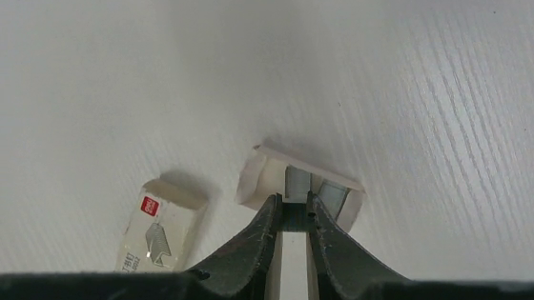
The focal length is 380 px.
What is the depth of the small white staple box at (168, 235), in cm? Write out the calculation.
Real size ≈ 3.3 cm
Opposite edges: (130, 222), (191, 244)
Apparent size = √((191 − 130)² + (244 − 222)²) = 65 px
Distance from the camera = focal length × real size ÷ apparent size = 380 × 3.3 ÷ 65 = 19.3 cm
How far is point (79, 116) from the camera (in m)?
0.20
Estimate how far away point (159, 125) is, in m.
0.19
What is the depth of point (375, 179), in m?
0.18
